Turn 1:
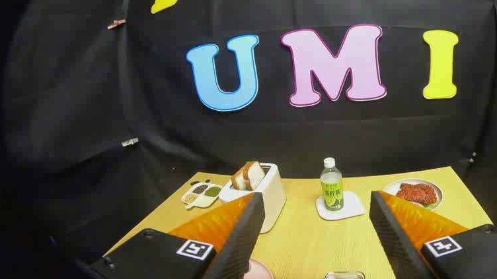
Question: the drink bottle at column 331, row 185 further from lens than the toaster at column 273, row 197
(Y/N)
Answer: N.

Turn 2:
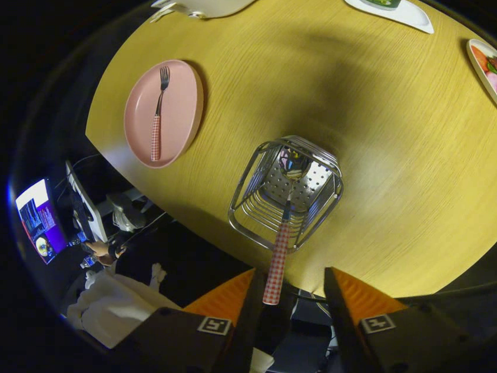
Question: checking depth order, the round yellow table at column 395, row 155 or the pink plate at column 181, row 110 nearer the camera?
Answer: round yellow table

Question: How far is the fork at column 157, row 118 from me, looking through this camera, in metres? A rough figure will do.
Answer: 0.29

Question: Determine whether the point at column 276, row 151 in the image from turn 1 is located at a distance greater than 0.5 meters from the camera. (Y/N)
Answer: Y.

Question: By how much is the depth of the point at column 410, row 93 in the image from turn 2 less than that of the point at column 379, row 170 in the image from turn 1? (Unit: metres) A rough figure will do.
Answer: 0.66

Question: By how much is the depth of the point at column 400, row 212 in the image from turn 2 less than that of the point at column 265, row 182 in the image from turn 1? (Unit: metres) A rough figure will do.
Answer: 0.43

